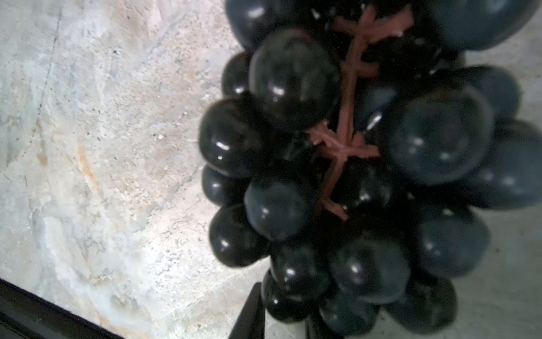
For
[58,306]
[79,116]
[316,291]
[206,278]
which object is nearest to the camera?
[316,291]

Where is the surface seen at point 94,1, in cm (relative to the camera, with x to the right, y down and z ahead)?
(-10.2, -9.1, 13.4)

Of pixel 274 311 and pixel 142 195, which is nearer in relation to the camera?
pixel 274 311

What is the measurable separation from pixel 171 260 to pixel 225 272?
35 millimetres

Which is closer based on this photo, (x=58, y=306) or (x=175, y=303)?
(x=175, y=303)

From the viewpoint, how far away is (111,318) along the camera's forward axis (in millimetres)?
146

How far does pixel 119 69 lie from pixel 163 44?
0.109 ft

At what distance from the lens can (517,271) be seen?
0.227ft

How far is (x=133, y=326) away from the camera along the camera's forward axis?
0.455 ft

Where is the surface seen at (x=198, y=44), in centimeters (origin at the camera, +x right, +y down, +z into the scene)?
(-3.5, -5.8, 11.0)

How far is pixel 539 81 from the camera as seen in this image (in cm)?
6.4

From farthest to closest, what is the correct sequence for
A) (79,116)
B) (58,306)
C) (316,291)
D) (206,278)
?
1. (58,306)
2. (79,116)
3. (206,278)
4. (316,291)

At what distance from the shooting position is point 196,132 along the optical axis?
11.3cm

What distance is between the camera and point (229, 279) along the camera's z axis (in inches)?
4.38

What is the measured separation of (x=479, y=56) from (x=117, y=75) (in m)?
0.170

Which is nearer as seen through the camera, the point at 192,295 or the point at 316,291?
the point at 316,291

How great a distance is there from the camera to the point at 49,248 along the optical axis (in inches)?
6.47

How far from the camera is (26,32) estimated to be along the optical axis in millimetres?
158

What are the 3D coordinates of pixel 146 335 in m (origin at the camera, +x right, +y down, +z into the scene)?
(-0.073, 0.092, 0.135)

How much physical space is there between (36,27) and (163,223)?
151 millimetres

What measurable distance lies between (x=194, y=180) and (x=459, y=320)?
12.4 cm

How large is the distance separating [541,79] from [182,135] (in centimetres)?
14.2

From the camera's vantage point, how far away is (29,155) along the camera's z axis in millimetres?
165
